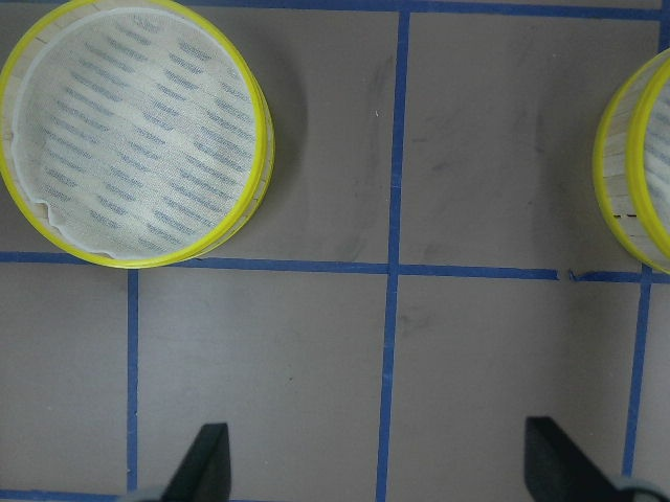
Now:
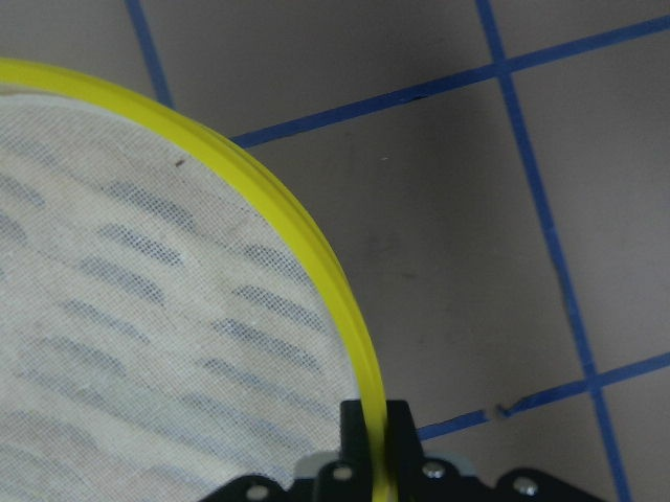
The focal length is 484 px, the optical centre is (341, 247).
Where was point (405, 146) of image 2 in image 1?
[572, 51]
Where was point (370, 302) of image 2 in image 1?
[503, 160]
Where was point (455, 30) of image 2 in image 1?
out of view
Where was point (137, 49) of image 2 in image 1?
out of view
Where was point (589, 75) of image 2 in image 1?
out of view
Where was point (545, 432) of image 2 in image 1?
[597, 303]
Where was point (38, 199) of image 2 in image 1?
out of view
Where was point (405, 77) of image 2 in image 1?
out of view
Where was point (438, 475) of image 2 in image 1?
on the gripper
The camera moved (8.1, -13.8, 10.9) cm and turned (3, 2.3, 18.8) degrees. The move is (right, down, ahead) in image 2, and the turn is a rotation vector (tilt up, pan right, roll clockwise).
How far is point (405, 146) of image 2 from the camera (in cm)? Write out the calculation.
Same point in image 1: (572, 51)
Lens distortion: small
With the camera's turn undone = (572, 51) rotated by (-3, -2.3, -18.8) degrees = (476, 24)
Shift in y = 24 − 146 = -122 px
Pixels from centre = 24 − 247 = -223 px
Depth = (focal length × move down − pixels from centre × move ahead) / shift = (484 × (-13.8) − (-223) × 10.9) / (-122) = (-6679.2 − (-2430.7)) / (-122) = -4248.5 / (-122) = 34.8 cm
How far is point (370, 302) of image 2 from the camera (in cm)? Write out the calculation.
Same point in image 1: (503, 160)
Lens distortion: small
With the camera's turn undone = (503, 160) rotated by (-3, -2.3, -18.8) degrees = (449, 143)
Shift in y = 143 − 302 = -159 px
Pixels from centre = 143 − 247 = -104 px
Depth = (focal length × move down − pixels from centre × move ahead) / shift = (484 × (-13.8) − (-104) × 10.9) / (-159) = (-6679.2 − (-1133.6)) / (-159) = -5545.6 / (-159) = 34.9 cm
